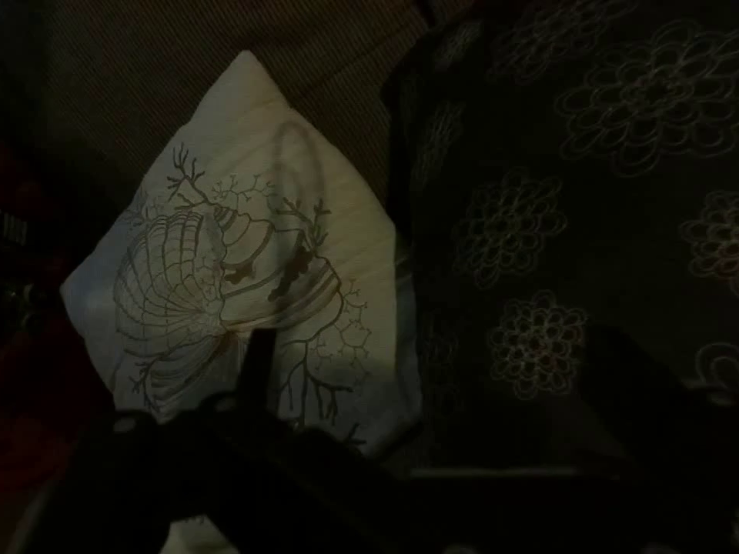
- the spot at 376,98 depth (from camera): 23.6 inches
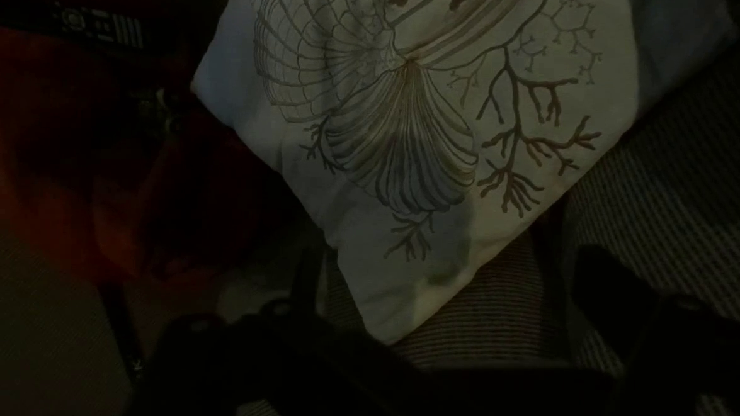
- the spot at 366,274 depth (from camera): 18.2 inches
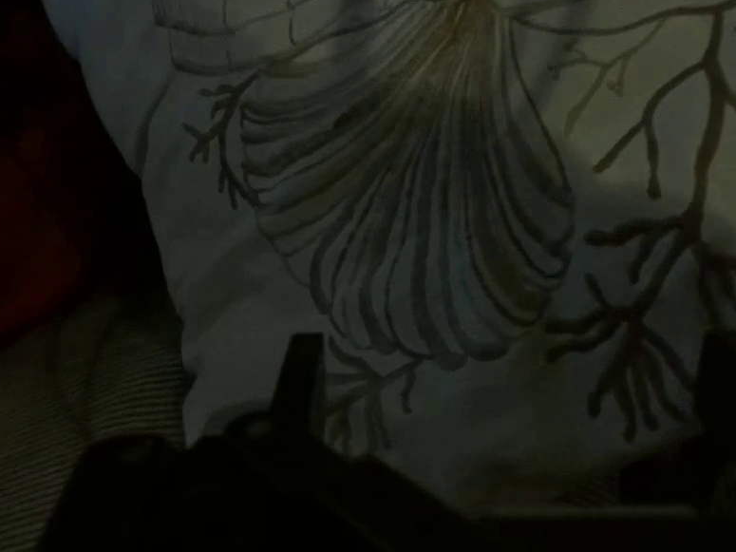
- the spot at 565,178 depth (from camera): 9.0 inches
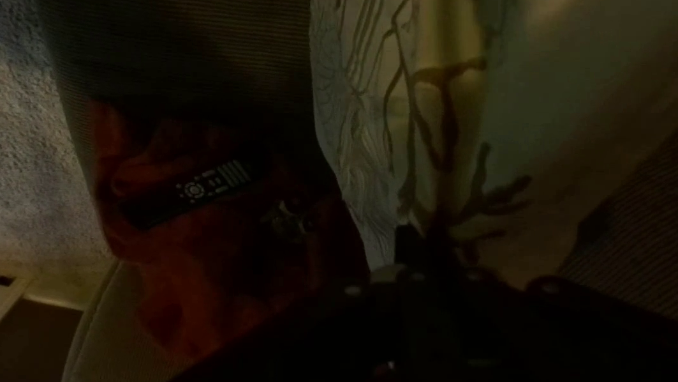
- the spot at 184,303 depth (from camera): 26.0 inches
